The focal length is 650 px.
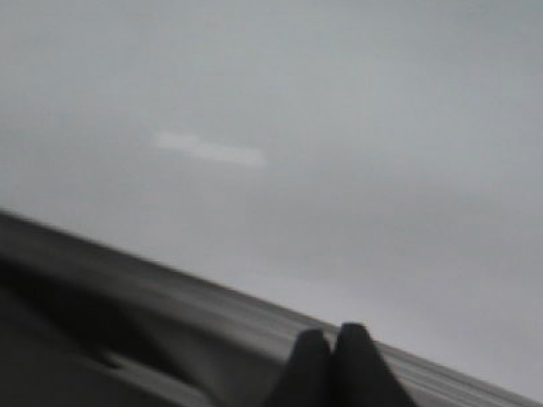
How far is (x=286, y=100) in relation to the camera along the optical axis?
0.690 feet

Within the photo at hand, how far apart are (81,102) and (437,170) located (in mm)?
138

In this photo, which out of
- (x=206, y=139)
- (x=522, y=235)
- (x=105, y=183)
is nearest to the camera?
(x=522, y=235)

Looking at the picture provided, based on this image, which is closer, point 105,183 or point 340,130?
point 340,130

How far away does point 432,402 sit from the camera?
0.19 metres

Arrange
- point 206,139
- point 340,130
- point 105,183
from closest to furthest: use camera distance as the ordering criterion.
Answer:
point 340,130
point 206,139
point 105,183

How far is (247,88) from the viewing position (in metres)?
0.22

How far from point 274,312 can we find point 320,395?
134 mm

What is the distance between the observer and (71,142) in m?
0.26

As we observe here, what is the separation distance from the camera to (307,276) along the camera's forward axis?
0.708ft

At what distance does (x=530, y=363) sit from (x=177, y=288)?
0.414ft

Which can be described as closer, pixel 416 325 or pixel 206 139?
pixel 416 325

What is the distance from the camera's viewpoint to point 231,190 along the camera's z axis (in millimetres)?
226

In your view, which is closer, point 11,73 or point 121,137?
point 121,137

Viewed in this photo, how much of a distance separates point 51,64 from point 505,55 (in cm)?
16.8

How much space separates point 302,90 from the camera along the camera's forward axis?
20.7cm

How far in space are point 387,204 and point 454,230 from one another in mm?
22

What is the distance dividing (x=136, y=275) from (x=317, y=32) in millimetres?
115

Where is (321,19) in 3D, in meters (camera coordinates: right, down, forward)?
(0.016, -0.057, 0.200)

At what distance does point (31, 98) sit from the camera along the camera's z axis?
10.39 inches

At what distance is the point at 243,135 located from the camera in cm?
22.0

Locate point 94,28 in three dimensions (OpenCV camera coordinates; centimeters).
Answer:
(-6.3, -6.3, 24.3)

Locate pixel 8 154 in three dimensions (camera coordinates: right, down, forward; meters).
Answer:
(-0.105, -0.020, 0.275)
